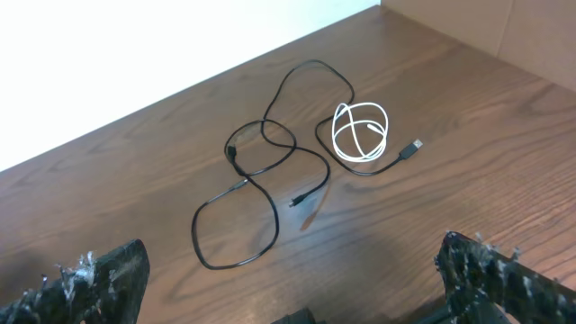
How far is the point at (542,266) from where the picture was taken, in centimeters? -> 32.2 centimeters
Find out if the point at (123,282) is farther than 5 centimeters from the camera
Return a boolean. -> true
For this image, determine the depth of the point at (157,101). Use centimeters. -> 80.4 centimeters
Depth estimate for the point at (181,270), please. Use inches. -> 17.5 inches
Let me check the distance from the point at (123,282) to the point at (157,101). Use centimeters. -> 81.0 centimeters
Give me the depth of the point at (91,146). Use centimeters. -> 75.1 centimeters
